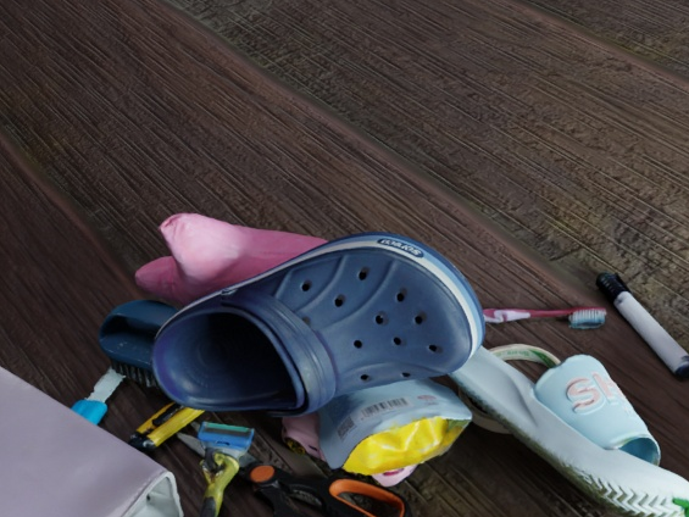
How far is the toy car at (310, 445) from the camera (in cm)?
85.3
